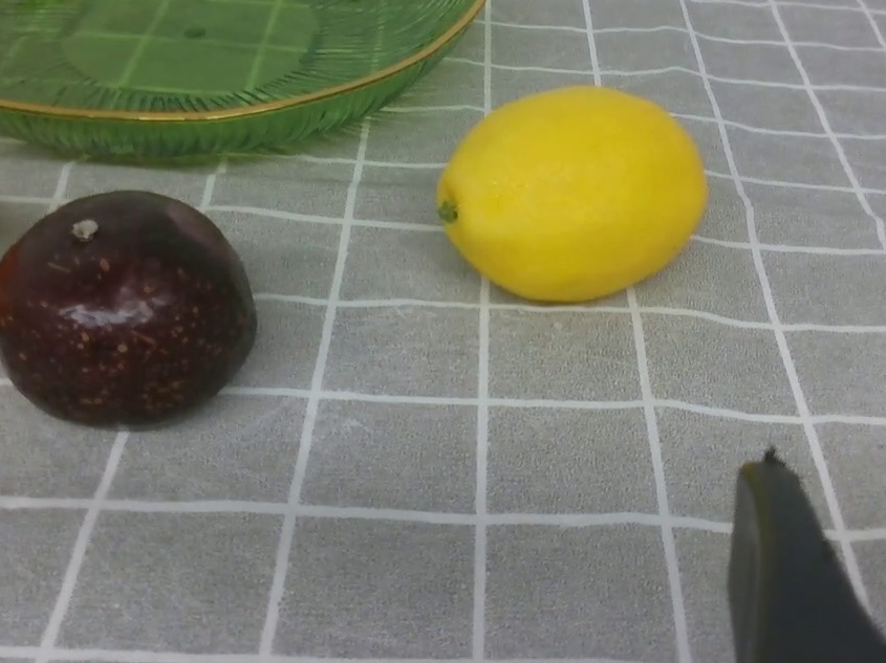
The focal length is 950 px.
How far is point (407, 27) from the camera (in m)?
0.427
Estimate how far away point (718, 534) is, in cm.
25.4
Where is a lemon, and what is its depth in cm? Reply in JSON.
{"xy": [571, 195], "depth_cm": 27.2}
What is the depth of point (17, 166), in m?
0.342
